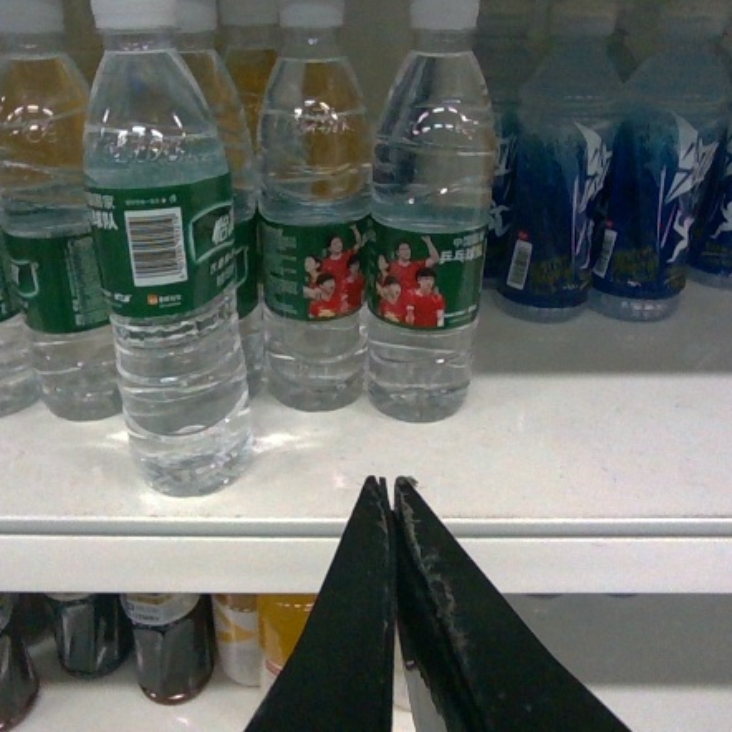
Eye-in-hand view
Q: Can the hand, opened 0.03 m, get around the dark green label near (163, 239)? Write 1 for yes and 0 for no.
A: 0
